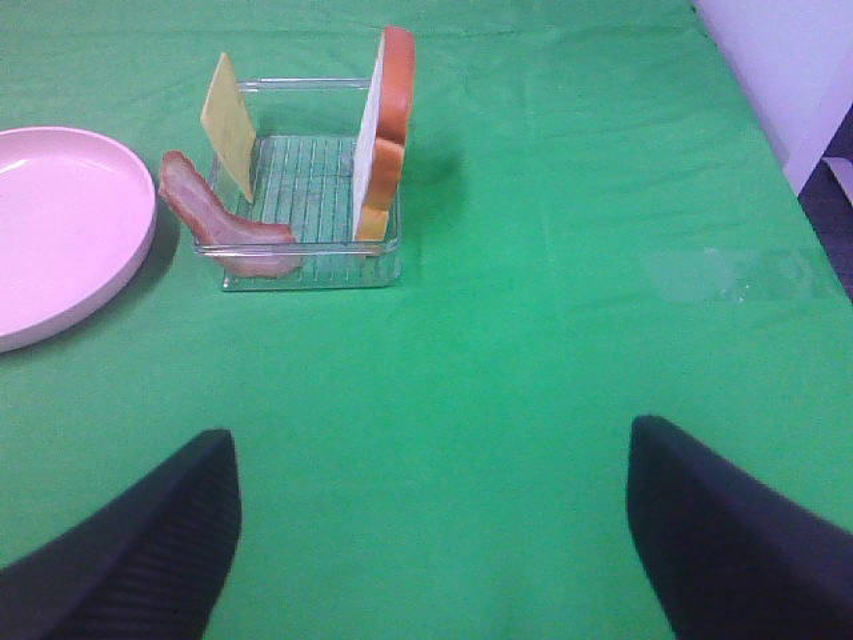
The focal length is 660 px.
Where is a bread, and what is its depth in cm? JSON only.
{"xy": [380, 146], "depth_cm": 41.2}
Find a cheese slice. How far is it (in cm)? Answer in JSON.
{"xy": [227, 120], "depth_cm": 49.9}
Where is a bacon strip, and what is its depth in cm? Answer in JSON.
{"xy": [184, 190], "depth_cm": 41.9}
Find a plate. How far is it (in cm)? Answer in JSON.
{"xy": [77, 203], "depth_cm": 50.2}
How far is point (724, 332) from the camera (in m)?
0.45
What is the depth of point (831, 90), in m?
0.53
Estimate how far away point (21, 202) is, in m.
0.50
